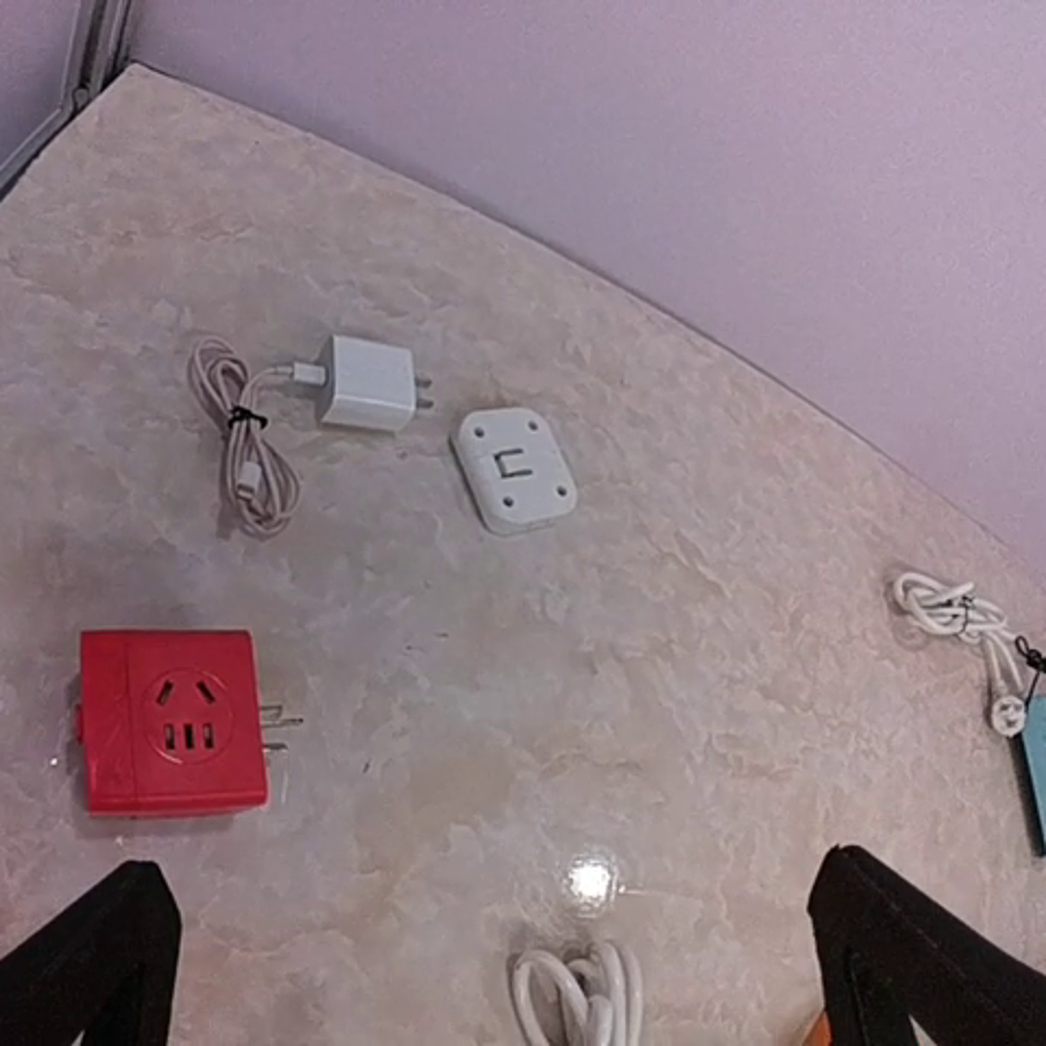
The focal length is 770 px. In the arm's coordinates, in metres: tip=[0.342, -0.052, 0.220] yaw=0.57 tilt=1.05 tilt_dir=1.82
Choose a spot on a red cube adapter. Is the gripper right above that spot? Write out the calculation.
Red cube adapter: pixel (171, 722)
Spot straight below the gripper: (220, 901)
Offset right in the picture ≈ -0.031 m
Offset up in the picture ≈ 0.054 m
Picture right, in the arm's axes = (cos(yaw), sin(yaw)) = (cos(0.57), sin(0.57)) = (0.842, 0.540)
Picture up, in the arm's axes = (-sin(yaw), cos(yaw)) = (-0.540, 0.842)
Move = offset right · picture right + offset up · picture up = -0.031 · (0.842, 0.540) + 0.054 · (-0.540, 0.842) = (-0.055, 0.029) m
New position = tip + move = (0.342, -0.052) + (-0.055, 0.029) = (0.287, -0.023) m
Distance to move = √((-0.055)² + 0.029²) = 0.062 m
Lined up (within 0.02 m)? 0.062 ≥ 0.02, so no
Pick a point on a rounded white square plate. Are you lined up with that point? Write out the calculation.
Rounded white square plate: pixel (517, 467)
Spot straight below the gripper: (220, 901)
Offset right in the picture ≈ 0.124 m
Offset up in the picture ≈ 0.216 m
Picture right, in the arm's axes = (cos(yaw), sin(yaw)) = (cos(0.57), sin(0.57)) = (0.842, 0.540)
Picture up, in the arm's axes = (-sin(yaw), cos(yaw)) = (-0.540, 0.842)
Move = offset right · picture right + offset up · picture up = 0.124 · (0.842, 0.540) + 0.216 · (-0.540, 0.842) = (-0.012, 0.249) m
New position = tip + move = (0.342, -0.052) + (-0.012, 0.249) = (0.330, 0.197) m
Distance to move = √((-0.012)² + 0.249²) = 0.249 m
Lined up (within 0.02 m)? 0.249 ≥ 0.02, so no
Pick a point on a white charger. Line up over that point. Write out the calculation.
White charger: pixel (367, 382)
Spot straight below the gripper: (220, 901)
Offset right in the picture ≈ 0.036 m
Offset up in the picture ≈ 0.232 m
Picture right, in the arm's axes = (cos(yaw), sin(yaw)) = (cos(0.57), sin(0.57)) = (0.842, 0.540)
Picture up, in the arm's axes = (-sin(yaw), cos(yaw)) = (-0.540, 0.842)
Move = offset right · picture right + offset up · picture up = 0.036 · (0.842, 0.540) + 0.232 · (-0.540, 0.842) = (-0.095, 0.215) m
New position = tip + move = (0.342, -0.052) + (-0.095, 0.215) = (0.247, 0.163) m
Distance to move = √((-0.095)² + 0.215²) = 0.235 m
Lined up to begin with (within 0.02 m)? 0.235 ≥ 0.02, so no
